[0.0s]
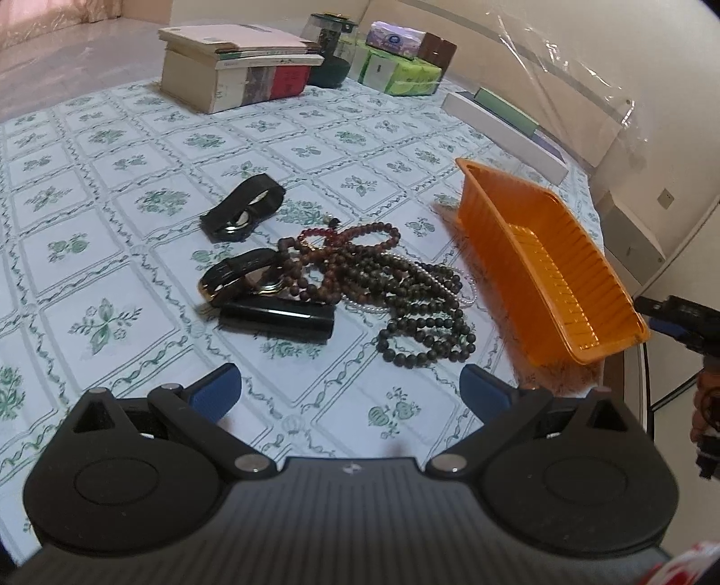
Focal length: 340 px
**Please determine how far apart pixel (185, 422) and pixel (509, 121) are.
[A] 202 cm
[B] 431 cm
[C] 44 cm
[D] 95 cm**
D

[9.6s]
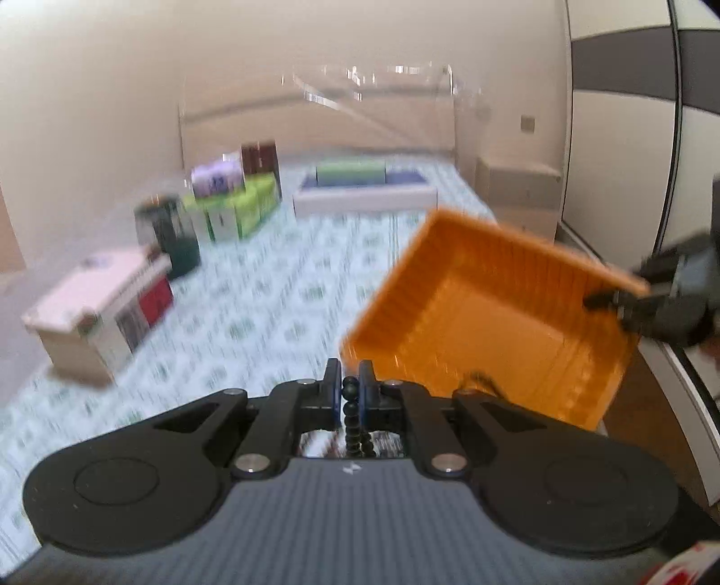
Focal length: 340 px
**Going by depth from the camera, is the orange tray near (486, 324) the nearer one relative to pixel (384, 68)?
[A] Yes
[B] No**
A

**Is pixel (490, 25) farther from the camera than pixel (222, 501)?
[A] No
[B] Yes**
B

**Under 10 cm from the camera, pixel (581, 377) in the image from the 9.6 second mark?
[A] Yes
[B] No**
B

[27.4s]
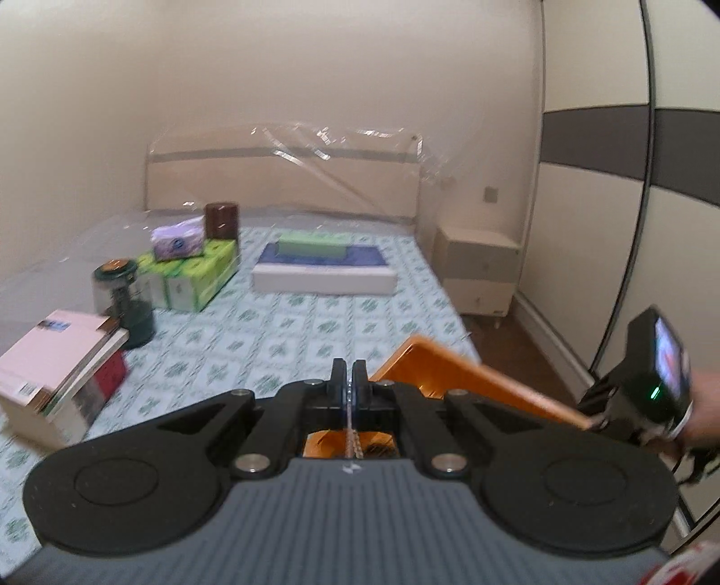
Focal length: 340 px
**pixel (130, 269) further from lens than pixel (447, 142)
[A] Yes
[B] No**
B

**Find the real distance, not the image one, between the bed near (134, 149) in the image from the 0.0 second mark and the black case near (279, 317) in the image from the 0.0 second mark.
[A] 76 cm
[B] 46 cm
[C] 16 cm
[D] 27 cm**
D

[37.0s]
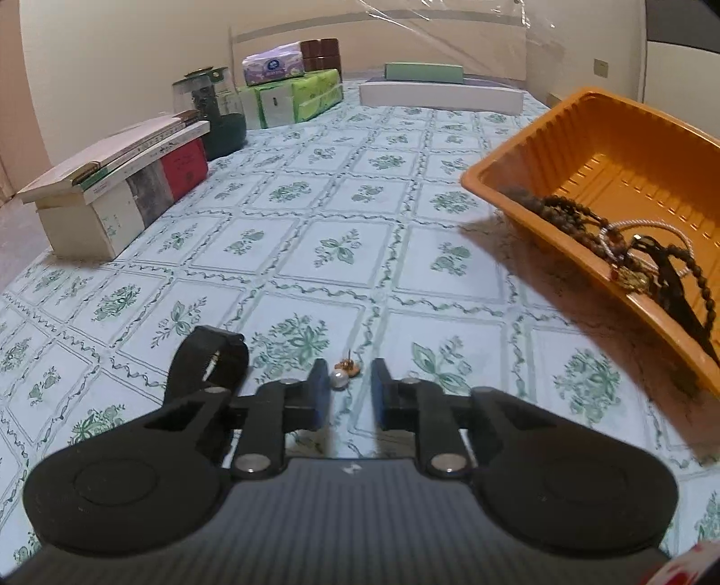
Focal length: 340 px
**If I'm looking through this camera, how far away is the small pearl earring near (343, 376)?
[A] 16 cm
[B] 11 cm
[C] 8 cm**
A

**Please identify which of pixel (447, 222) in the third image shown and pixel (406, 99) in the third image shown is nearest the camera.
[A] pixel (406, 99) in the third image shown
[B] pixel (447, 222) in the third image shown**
A

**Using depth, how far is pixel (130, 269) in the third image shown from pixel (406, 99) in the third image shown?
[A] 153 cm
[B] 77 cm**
A

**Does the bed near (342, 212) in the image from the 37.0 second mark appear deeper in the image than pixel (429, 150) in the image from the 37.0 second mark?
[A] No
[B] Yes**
A

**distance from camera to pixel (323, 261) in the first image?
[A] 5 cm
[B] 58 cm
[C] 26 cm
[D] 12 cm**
C

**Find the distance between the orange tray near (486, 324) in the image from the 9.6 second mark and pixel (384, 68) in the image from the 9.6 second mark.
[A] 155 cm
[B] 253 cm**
A

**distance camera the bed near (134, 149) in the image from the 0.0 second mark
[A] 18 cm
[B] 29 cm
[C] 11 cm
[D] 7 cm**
B

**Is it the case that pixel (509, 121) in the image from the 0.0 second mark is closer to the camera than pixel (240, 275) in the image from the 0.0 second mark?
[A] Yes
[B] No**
B

